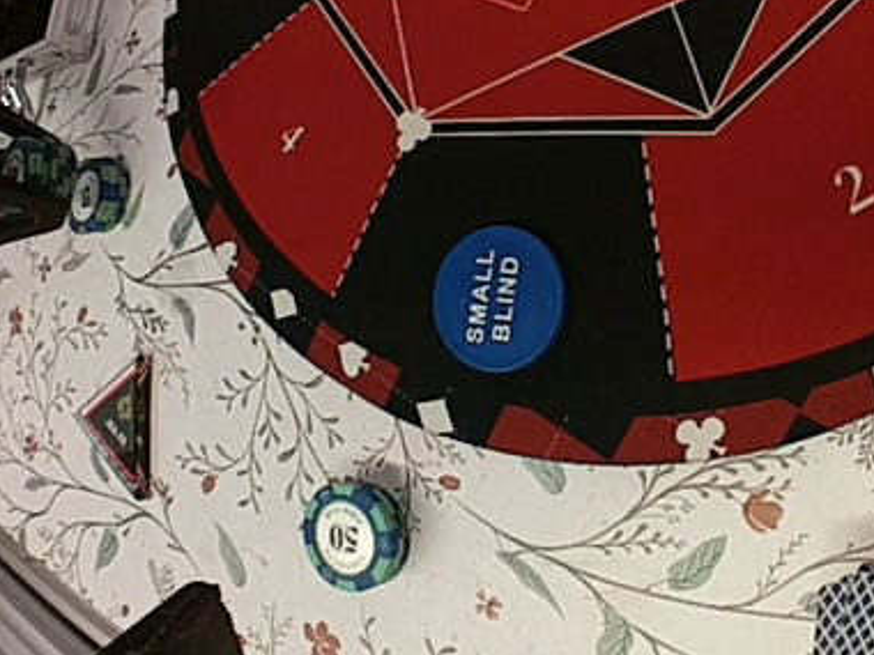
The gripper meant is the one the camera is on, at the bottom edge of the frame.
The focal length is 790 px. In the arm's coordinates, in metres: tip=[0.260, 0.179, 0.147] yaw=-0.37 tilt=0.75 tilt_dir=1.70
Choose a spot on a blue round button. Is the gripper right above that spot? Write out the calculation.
Blue round button: at (500, 286)
Where the gripper would land: (756, 491)
Error right in the image ~ -0.079 m
Error up in the image ~ 0.067 m
Image right, in the arm's axes = (cos(yaw), sin(yaw)) = (cos(-0.37), sin(-0.37)) = (0.932, -0.362)
Image up, in the arm's axes = (-sin(yaw), cos(yaw)) = (0.362, 0.932)
Move = error right * image right + error up * image up = -0.079 * (0.932, -0.362) + 0.067 * (0.362, 0.932) = (-0.049, 0.091) m
New position = tip + move = (0.260, 0.179) + (-0.049, 0.091) = (0.211, 0.270) m
Distance to move = sqrt((-0.049)**2 + 0.091**2) = 0.103 m
Lined up (within 0.02 m)? 0.103 >= 0.02, so no
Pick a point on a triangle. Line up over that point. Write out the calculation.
Triangle: at (645, 51)
Where the gripper would land: (756, 491)
Error right in the image ~ -0.027 m
Error up in the image ~ 0.141 m
Image right, in the arm's axes = (cos(yaw), sin(yaw)) = (cos(-0.37), sin(-0.37)) = (0.932, -0.362)
Image up, in the arm's axes = (-sin(yaw), cos(yaw)) = (0.362, 0.932)
Move = error right * image right + error up * image up = -0.027 * (0.932, -0.362) + 0.141 * (0.362, 0.932) = (0.026, 0.141) m
New position = tip + move = (0.260, 0.179) + (0.026, 0.141) = (0.286, 0.320) m
Distance to move = sqrt(0.026**2 + 0.141**2) = 0.143 m
Already lined up (within 0.02 m)? 0.143 >= 0.02, so no
